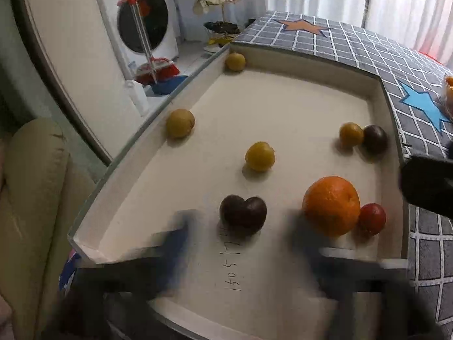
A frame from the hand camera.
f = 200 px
**The round tan fruit at pixel 235,61 is the goal: which vertical direction on screen gets the dark fruit at pixel 375,137 there?**
Up.

**The round tan fruit at pixel 235,61 stays where it is. Does the yellow fruit at pixel 260,154 need to move up or down in the image to get there?**
Up.

**Going by the photo, to move the dark fruit at pixel 375,137 to where the yellow fruit at pixel 260,154 is, would you go right or left?**
Left.

**The dark fruit at pixel 375,137 stays put; to reach it, must the round tan fruit at pixel 235,61 move farther from the camera or closer to it?**
Closer.

**For a robot that picked up the dark fruit at pixel 375,137, which way would it carry it to reach the round tan fruit at pixel 235,61, left or right in the frame?**
Left.

**What depth direction, closer to the camera or farther from it, takes the round tan fruit at pixel 235,61 to the yellow fruit at pixel 260,154?**
Closer.

**Is the yellow fruit at pixel 260,154 wider than what fits between fingers that open to 1 centimetre? True or false?**
True.

